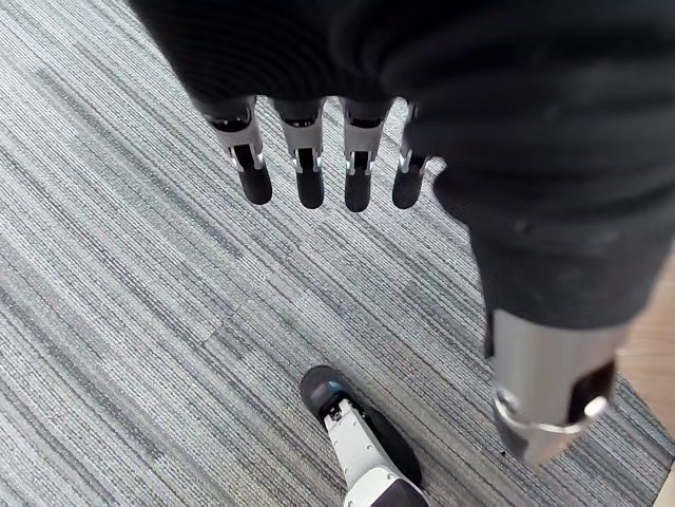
[INFO] distance camera to the spot at (284, 351) (centimetres): 42.9
[INFO] the grey carpet at (127, 317) depth from viewpoint (centimetres): 42.4
[INFO] the spot at (97, 35) depth estimate (centimetres): 50.9
[INFO] true distance the grey carpet at (127, 317) to the spot at (198, 390) (centimetres): 13.6
[INFO] depth of the spot at (272, 298) (centimetres): 44.4
